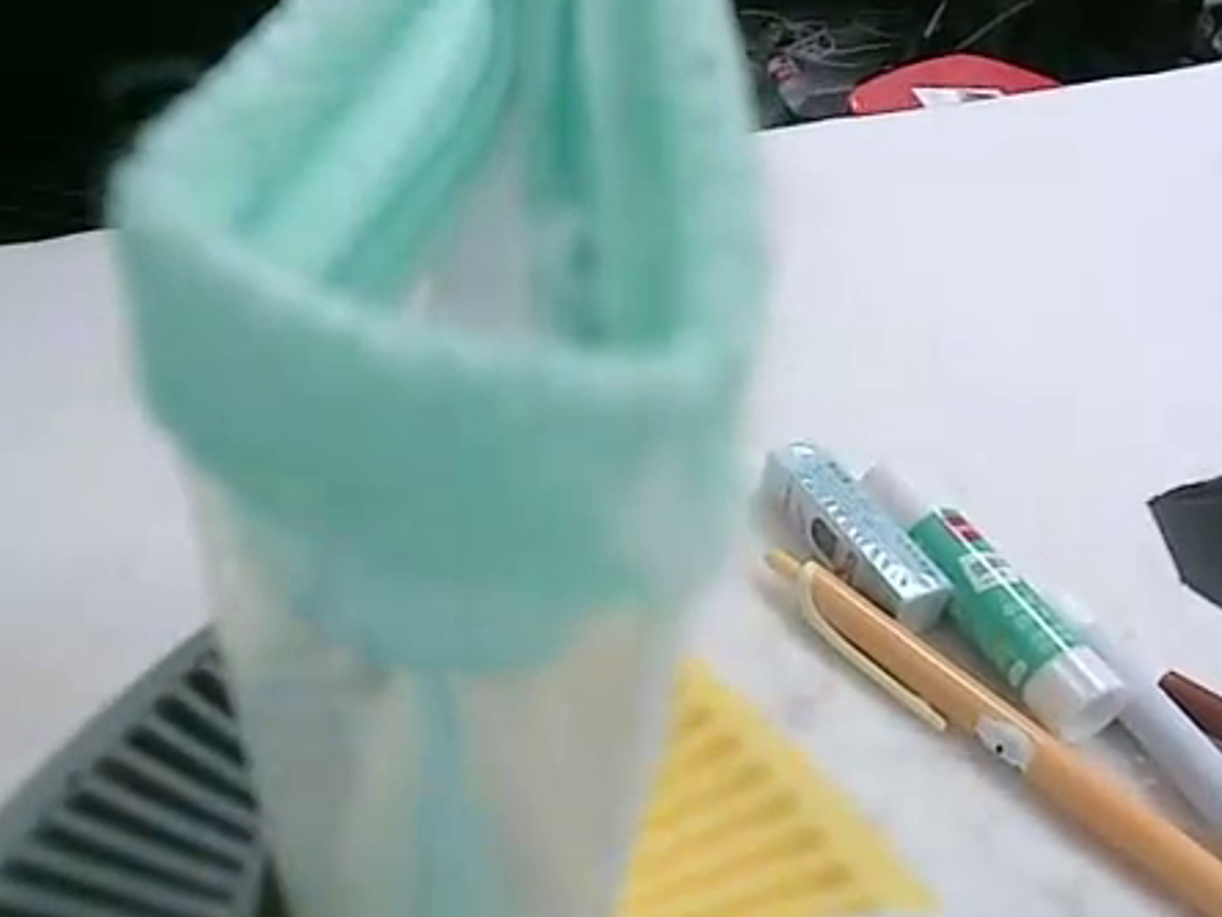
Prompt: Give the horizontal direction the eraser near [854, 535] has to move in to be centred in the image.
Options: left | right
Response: left

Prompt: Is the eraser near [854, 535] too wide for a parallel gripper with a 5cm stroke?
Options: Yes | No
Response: No

